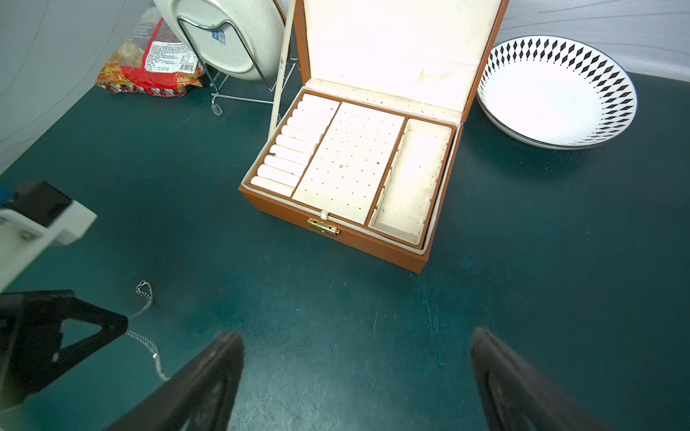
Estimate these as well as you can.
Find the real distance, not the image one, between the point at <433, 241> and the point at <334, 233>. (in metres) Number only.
0.131
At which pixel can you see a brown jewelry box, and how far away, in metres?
<355, 239>, 0.283 m
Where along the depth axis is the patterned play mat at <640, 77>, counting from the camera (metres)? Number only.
No patterned play mat in view.
